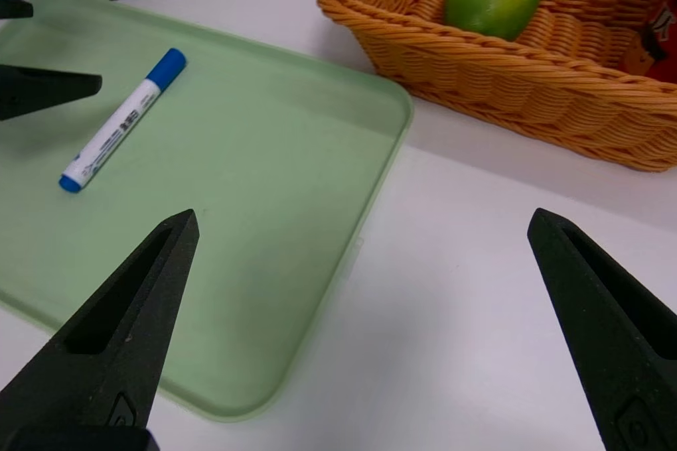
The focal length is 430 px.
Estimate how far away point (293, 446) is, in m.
0.24
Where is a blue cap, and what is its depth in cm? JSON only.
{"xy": [169, 67], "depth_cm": 34.9}
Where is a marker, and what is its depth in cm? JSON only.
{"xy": [92, 156], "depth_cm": 31.4}
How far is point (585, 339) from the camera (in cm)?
9.1
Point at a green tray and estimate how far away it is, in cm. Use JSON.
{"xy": [260, 146], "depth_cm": 32.5}
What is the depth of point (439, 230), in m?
0.29
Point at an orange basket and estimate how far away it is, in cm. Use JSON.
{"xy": [537, 83], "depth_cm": 24.8}
